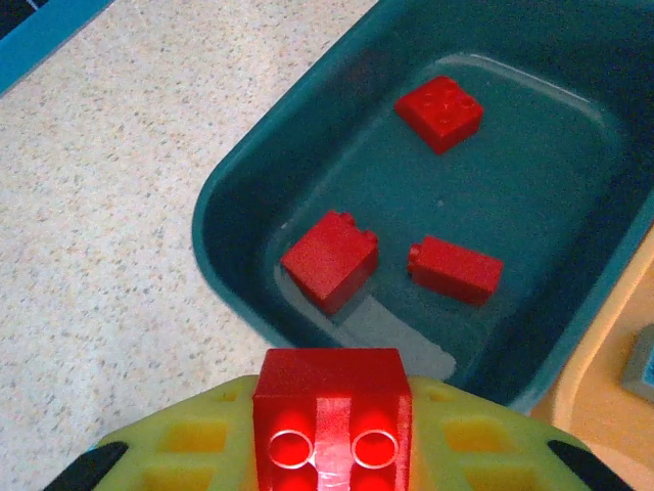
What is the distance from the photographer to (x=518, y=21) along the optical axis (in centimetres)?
24.1

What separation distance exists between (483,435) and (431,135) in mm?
206

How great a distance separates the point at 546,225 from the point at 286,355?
0.191 meters

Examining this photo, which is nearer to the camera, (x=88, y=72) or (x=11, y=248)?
(x=11, y=248)

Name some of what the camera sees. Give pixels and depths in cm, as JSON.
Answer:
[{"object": "teal tray", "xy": [230, 256], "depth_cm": 20.1}, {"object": "red brick", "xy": [330, 394], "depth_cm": 7.5}]

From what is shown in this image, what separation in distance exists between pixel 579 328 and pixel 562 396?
0.98 inches

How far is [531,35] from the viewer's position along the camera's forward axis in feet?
0.796

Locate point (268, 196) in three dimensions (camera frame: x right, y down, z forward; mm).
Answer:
(-34, -29, 224)

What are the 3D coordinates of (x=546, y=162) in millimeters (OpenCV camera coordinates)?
(130, -52, 237)

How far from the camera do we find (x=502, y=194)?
234 millimetres

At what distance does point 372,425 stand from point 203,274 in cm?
11.6

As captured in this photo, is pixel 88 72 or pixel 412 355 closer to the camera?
pixel 412 355

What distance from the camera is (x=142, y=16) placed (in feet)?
1.146

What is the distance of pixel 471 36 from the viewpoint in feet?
0.852

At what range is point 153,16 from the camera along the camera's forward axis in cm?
34.7

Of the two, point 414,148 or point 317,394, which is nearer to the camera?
point 317,394

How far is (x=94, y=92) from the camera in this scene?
32.0 centimetres

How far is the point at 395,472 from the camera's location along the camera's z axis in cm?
7.0
